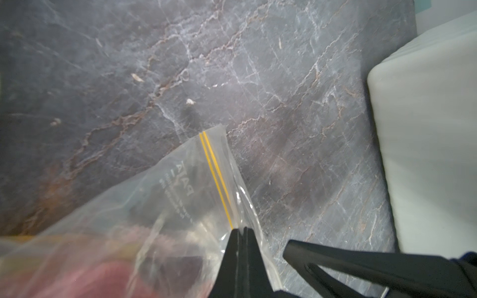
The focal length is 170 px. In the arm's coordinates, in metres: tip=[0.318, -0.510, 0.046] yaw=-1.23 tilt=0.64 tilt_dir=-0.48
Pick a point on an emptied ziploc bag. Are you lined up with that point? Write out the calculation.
Emptied ziploc bag: pixel (151, 210)
Spot straight below the gripper: (223, 218)
Gap right in the picture ≈ -0.045 m
Gap up in the picture ≈ 0.015 m
Picture right, in the arm's axes = (cos(yaw), sin(yaw)) = (cos(-1.23), sin(-1.23)) = (0.334, -0.942)
Picture up, in the arm's axes = (-sin(yaw), cos(yaw)) = (0.942, 0.334)
Move = gap right · picture right + gap up · picture up = -0.045 · (0.334, -0.942) + 0.015 · (0.942, 0.334) = (-0.001, 0.047) m
New position = tip + move = (0.318, -0.510) + (-0.001, 0.047) = (0.317, -0.463) m
Distance to move = √((-0.001)² + 0.047²) = 0.047 m
Lined up (within 0.02 m)? 0.047 ≥ 0.02, so no
